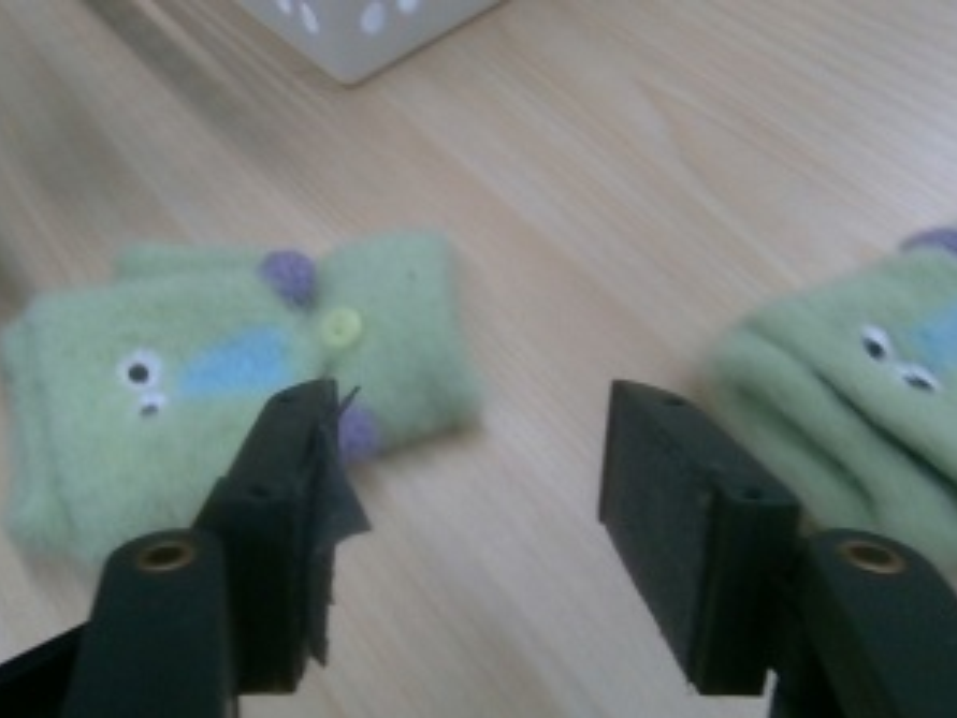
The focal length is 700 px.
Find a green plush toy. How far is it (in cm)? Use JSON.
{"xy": [146, 362], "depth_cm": 15.9}
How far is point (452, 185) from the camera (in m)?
0.214
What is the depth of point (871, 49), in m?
0.234
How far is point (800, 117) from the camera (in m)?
0.221
